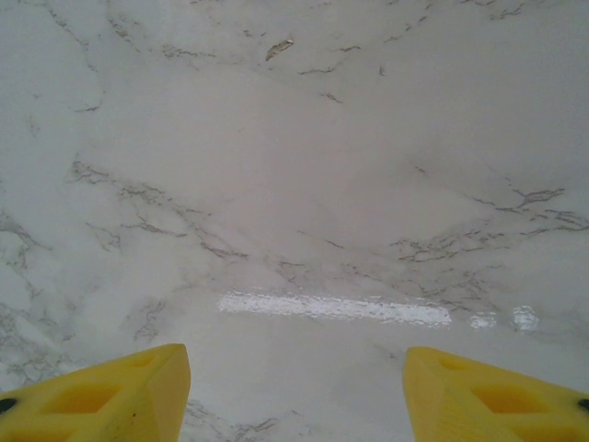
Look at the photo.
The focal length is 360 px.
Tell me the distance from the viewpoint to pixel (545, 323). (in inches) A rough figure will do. around 6 in
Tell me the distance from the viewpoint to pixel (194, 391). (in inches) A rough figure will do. around 10 in
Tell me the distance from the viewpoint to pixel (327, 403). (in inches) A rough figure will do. around 8 in
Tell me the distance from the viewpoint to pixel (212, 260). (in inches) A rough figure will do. around 8 in
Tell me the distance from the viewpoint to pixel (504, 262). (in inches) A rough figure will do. around 6 in
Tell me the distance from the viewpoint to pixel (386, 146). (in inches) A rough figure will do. around 6 in
